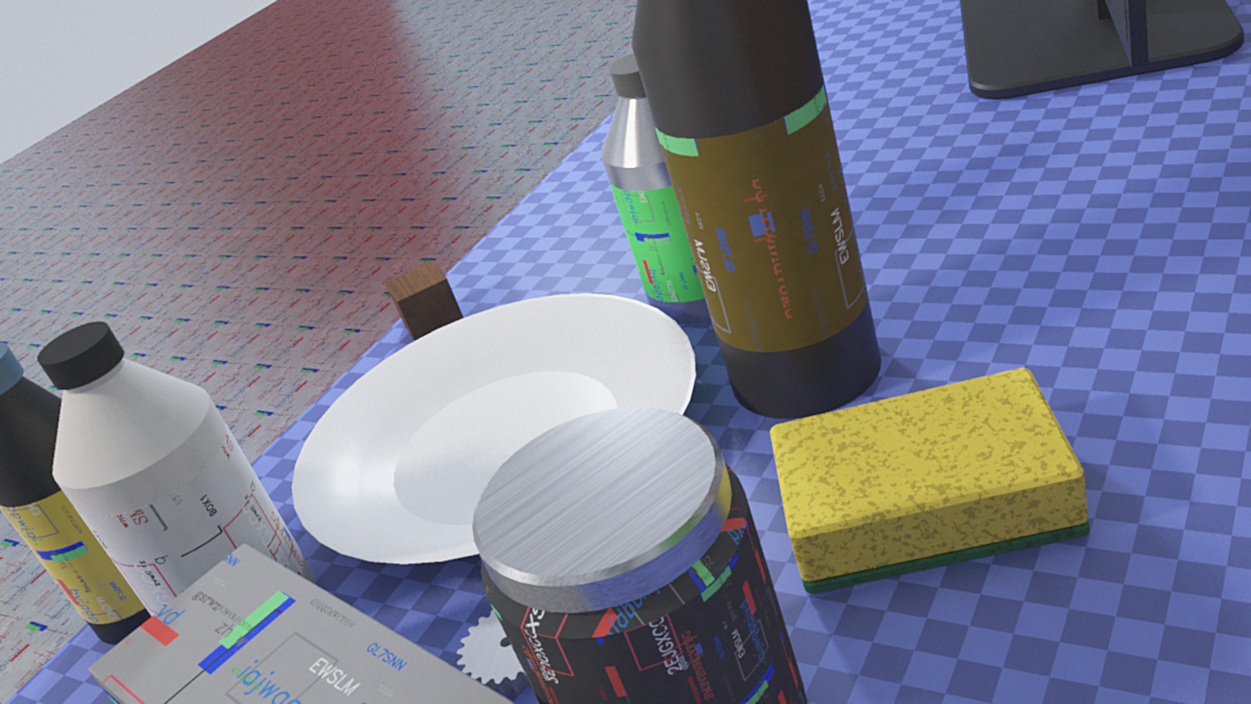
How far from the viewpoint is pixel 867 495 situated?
0.454m

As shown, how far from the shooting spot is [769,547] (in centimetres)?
49.4

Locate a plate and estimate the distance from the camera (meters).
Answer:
(473,415), 0.637 meters

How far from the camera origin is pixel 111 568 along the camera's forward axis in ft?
1.784

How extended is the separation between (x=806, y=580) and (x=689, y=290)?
0.225 meters

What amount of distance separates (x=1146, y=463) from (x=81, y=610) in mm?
484

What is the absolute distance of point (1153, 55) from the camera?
0.747m

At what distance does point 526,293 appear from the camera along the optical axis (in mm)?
745

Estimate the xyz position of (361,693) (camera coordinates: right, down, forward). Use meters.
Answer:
(-0.088, 0.113, 0.388)

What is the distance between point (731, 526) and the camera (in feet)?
1.170

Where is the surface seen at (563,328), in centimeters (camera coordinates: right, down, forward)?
(-3.5, -1.4, 66.4)

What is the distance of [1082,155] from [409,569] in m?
0.452

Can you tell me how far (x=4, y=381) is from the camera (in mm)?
504

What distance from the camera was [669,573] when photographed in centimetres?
33.8

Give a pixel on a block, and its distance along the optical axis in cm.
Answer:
(424, 300), 71.8 cm

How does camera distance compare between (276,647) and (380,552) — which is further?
(380,552)

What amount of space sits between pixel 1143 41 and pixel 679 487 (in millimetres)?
387

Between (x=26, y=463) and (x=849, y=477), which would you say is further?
(x=26, y=463)

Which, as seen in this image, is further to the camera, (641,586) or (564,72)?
(564,72)
